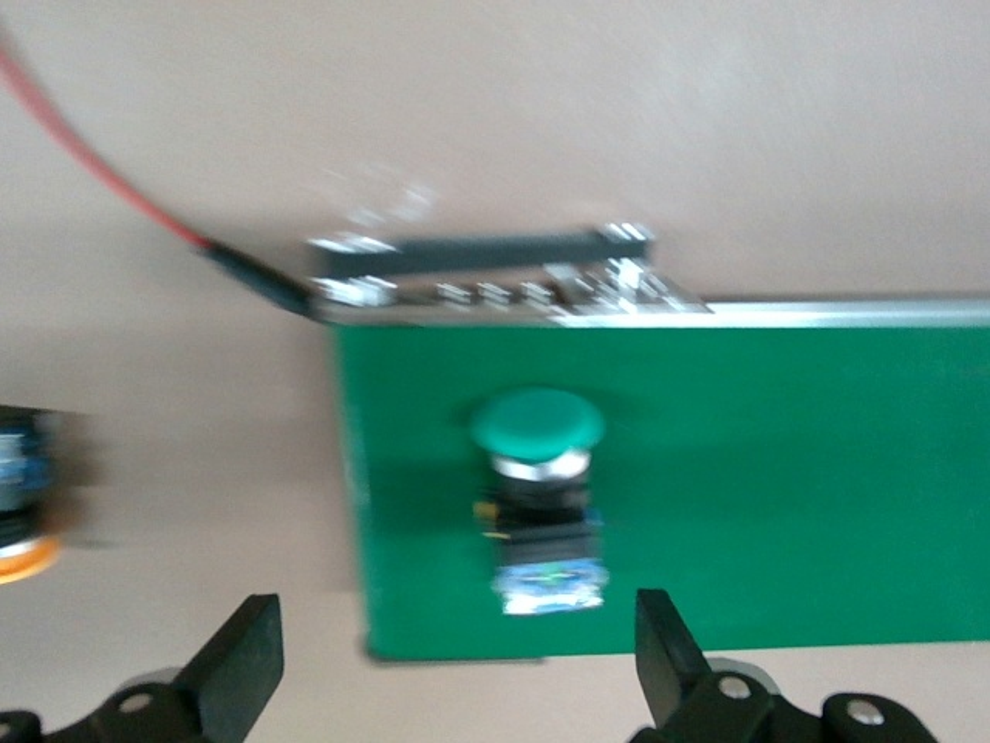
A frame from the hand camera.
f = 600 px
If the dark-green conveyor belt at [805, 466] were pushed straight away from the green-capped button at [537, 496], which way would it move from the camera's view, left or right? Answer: right
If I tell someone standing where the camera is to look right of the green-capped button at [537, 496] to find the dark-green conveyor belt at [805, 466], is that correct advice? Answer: yes
